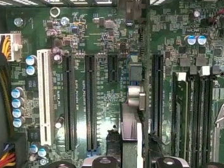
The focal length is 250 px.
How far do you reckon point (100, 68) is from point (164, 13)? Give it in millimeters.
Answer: 77 mm.
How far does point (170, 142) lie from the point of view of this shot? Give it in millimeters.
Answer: 245 mm.
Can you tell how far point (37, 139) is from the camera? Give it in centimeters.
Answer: 24 cm.
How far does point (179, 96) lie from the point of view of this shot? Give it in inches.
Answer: 9 in.
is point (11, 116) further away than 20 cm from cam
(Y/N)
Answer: Y.
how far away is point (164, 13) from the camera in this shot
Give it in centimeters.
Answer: 22 cm.
